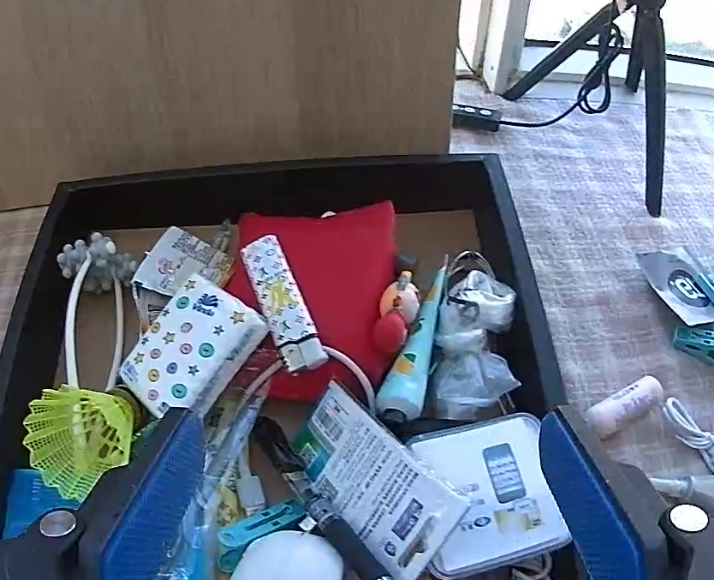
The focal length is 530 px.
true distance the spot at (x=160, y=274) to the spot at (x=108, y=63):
15.9 centimetres
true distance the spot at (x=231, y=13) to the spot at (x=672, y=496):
40.7 centimetres
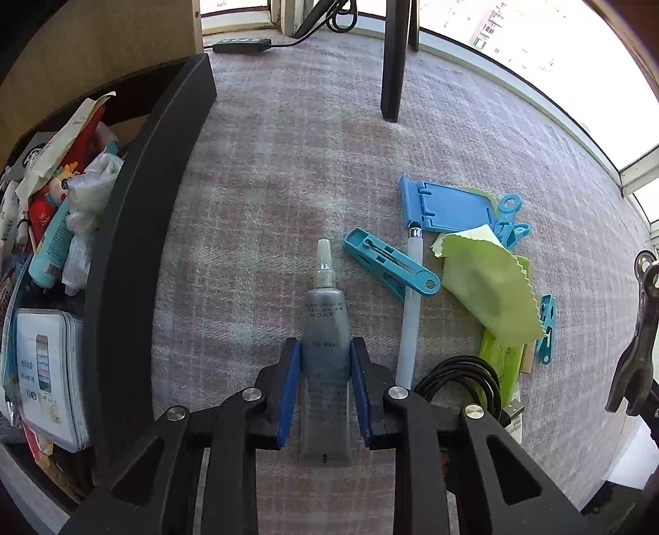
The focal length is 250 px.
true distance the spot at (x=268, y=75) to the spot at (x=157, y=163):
14.0 centimetres
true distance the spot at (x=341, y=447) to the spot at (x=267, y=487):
5.5 centimetres
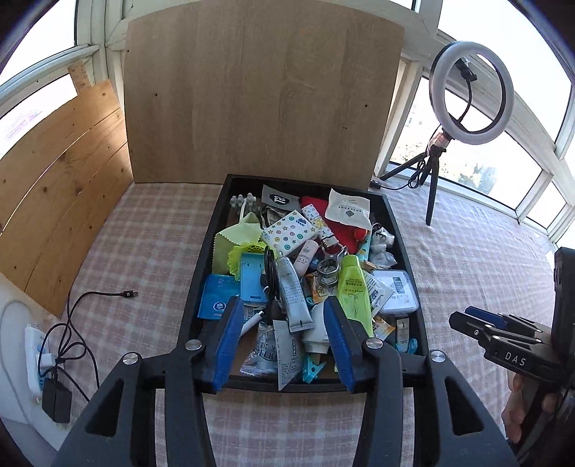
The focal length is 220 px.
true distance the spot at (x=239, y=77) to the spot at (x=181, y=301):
38.7 centimetres
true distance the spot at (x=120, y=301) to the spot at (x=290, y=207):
32.6 centimetres
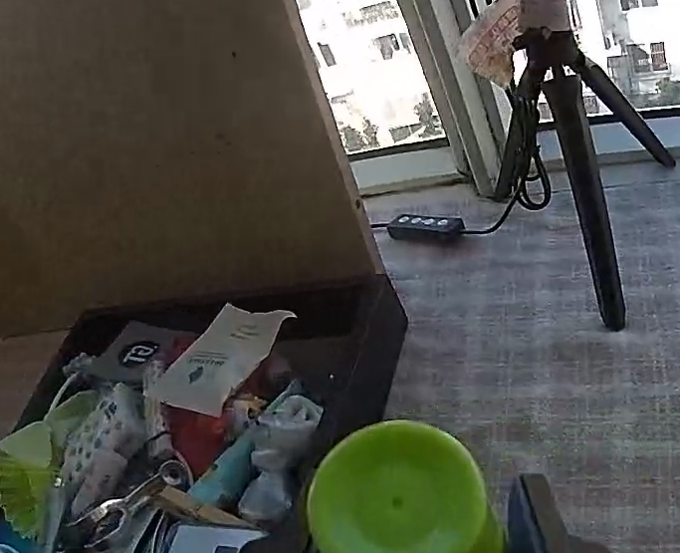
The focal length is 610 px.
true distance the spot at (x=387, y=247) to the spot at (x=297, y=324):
10.8 centimetres
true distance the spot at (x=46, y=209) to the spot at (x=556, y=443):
50.1 centimetres
